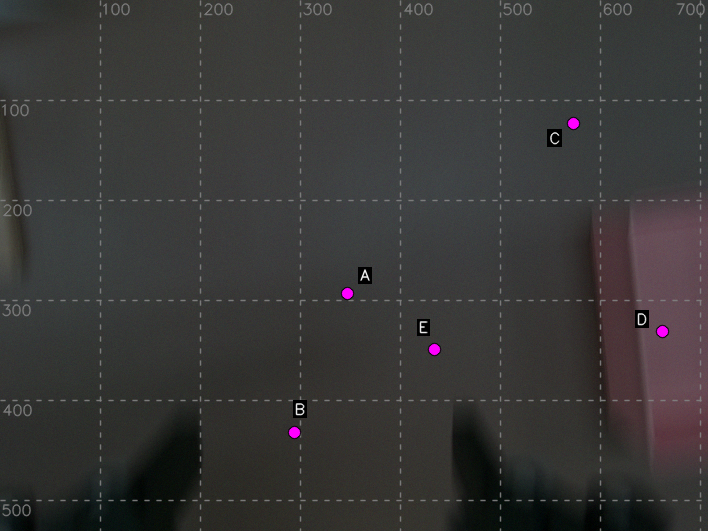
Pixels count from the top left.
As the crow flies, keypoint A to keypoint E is 0.149 m.
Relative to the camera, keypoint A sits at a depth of 0.610 m.
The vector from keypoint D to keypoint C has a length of 0.327 m.
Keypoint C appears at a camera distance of 0.598 m.
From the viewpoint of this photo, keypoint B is 0.622 m away.
